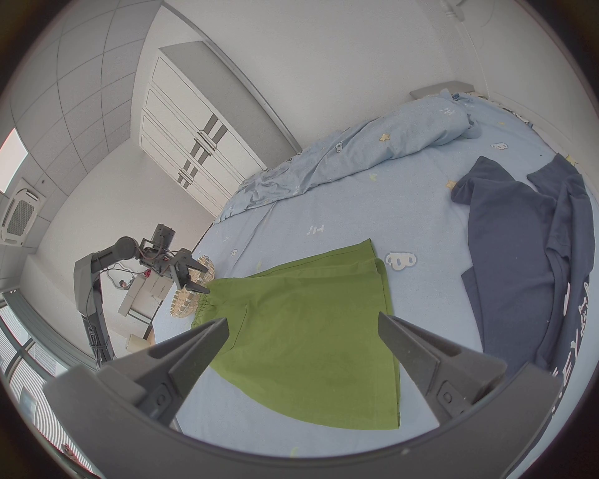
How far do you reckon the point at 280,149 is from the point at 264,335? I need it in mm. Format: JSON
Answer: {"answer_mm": 1589}
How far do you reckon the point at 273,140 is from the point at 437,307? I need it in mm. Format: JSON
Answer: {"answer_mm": 1669}
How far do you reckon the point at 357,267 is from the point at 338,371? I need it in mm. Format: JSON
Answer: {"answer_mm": 147}
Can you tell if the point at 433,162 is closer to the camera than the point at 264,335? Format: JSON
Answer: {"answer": false}
